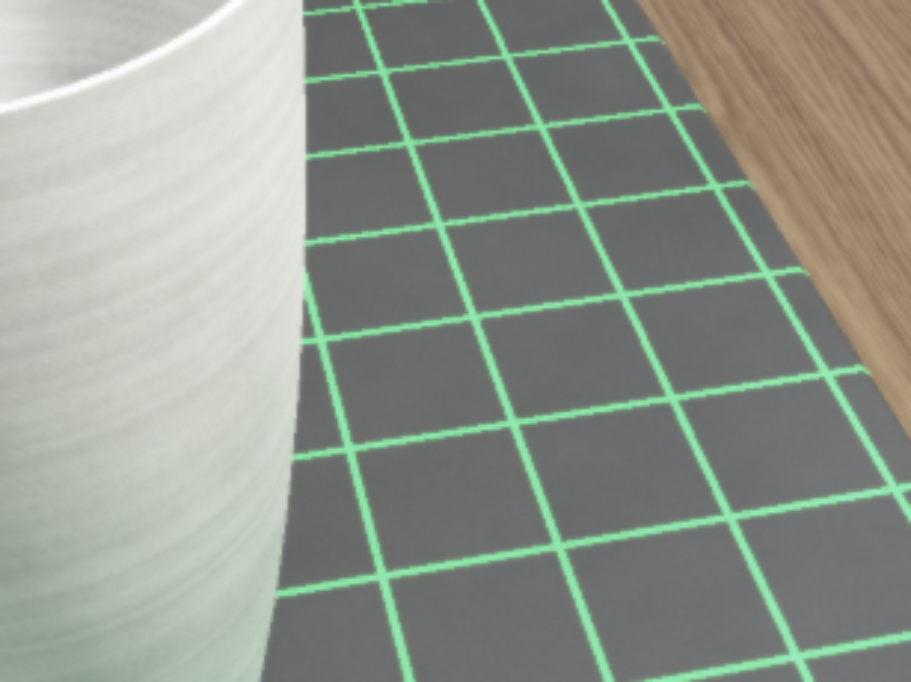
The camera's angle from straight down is 49°.
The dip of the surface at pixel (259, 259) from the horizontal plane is 88°.
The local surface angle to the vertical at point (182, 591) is 7°.
